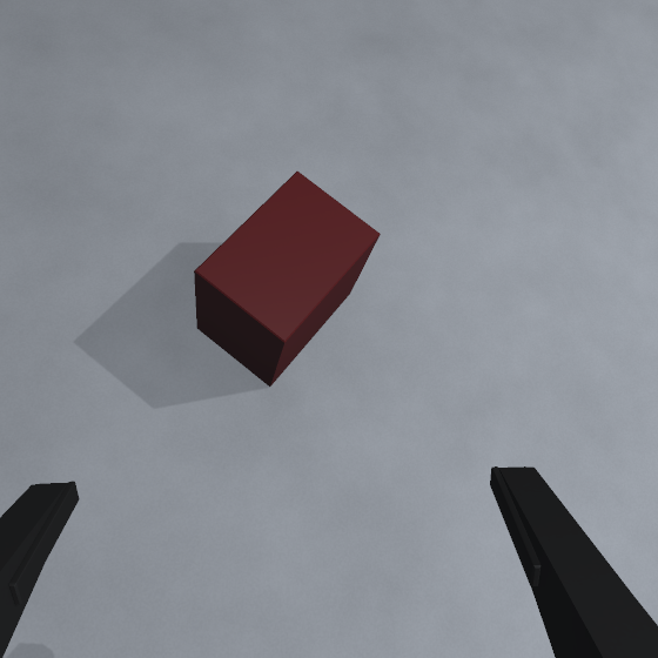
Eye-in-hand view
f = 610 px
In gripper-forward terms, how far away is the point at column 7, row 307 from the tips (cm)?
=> ~12 cm
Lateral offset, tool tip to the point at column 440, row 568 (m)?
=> 0.05 m to the right
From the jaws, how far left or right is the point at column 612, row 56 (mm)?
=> 167 mm to the right
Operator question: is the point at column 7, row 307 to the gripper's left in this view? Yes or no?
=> yes
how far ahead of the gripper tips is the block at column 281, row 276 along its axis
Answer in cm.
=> ~9 cm
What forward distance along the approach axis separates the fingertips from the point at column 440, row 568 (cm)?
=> ~7 cm
